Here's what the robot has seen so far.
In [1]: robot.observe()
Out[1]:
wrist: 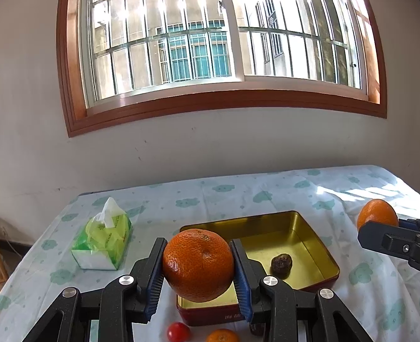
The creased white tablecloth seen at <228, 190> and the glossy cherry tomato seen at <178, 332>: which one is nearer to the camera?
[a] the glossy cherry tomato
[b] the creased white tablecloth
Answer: [a]
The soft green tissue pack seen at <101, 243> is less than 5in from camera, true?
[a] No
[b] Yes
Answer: [a]
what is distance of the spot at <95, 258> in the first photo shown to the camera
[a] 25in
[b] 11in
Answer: [b]
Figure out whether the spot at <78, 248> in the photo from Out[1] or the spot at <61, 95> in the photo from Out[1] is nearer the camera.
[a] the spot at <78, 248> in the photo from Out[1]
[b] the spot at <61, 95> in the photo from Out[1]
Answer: [a]
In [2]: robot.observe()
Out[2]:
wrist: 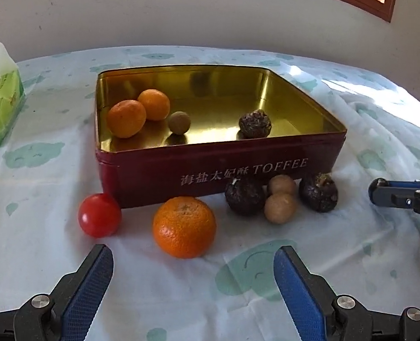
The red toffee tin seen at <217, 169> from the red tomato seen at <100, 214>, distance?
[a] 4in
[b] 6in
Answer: [a]
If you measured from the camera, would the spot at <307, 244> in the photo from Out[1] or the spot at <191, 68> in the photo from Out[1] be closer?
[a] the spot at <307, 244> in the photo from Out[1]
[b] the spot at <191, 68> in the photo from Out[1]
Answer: [a]
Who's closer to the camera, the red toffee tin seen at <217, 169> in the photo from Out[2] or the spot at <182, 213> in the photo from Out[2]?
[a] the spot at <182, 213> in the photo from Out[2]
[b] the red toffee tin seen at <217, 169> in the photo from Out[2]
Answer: [a]
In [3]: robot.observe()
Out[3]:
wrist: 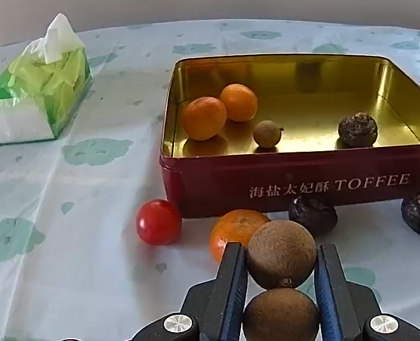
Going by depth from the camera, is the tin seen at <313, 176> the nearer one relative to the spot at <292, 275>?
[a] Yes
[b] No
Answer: [b]
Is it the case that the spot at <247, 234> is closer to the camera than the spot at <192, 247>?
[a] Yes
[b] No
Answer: [a]
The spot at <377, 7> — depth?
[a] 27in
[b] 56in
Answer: [a]
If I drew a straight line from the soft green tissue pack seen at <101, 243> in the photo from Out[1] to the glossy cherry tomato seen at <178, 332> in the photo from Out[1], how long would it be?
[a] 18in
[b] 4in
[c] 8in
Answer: [c]
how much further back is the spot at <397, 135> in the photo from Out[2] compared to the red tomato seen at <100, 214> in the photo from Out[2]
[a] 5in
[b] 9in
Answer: [b]
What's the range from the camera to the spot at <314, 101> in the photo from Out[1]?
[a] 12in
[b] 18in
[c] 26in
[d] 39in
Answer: [c]
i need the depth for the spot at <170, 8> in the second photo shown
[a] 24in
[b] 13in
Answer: [a]
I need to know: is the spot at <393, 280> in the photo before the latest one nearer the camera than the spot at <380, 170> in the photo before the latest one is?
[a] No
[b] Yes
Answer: [b]
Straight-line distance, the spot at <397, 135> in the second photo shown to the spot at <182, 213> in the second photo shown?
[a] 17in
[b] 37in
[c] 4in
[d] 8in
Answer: [a]
